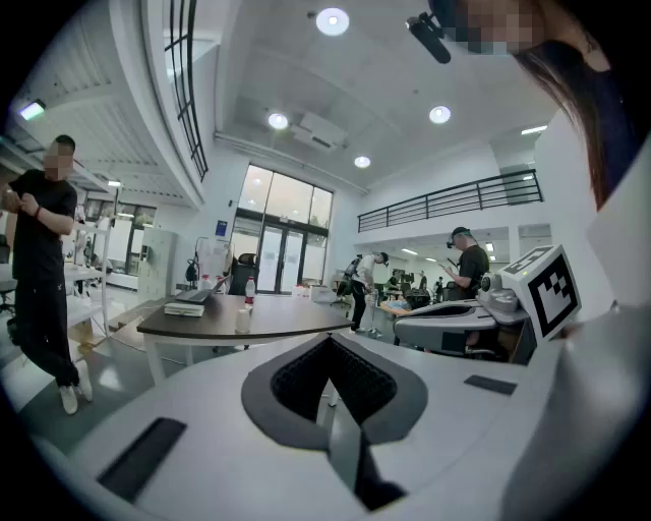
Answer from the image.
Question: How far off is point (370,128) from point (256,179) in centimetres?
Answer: 406

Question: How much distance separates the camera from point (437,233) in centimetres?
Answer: 357

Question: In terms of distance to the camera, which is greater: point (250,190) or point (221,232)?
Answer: point (250,190)

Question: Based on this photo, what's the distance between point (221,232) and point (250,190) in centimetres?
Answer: 175

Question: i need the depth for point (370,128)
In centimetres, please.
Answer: 379

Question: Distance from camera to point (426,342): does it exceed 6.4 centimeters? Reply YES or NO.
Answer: YES.

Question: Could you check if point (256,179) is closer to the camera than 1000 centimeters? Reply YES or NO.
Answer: YES.

